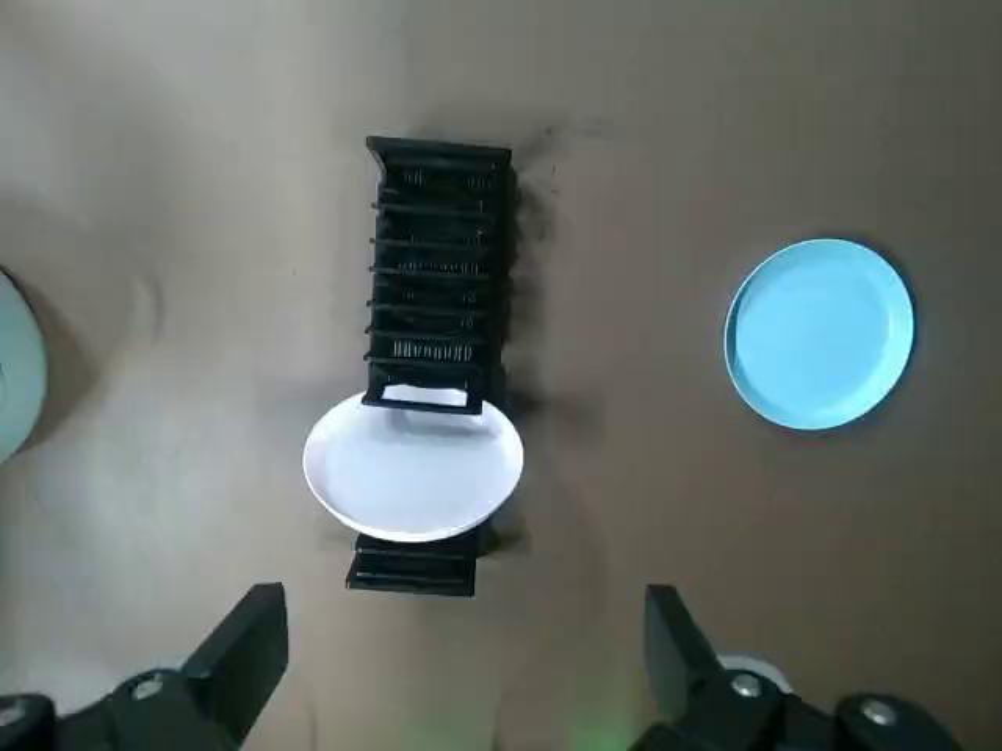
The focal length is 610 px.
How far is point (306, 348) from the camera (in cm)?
59.4
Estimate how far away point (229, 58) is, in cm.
54.7
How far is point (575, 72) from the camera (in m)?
0.554
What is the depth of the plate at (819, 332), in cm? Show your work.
Actual size ~ 18.4 cm
Edge pixels: (725, 334), (913, 334)
Size in the image = 913 - 725 = 188 px
Depth = focal length * actual size / size in the image = 610 * 18.4 / 188 = 59.7 cm
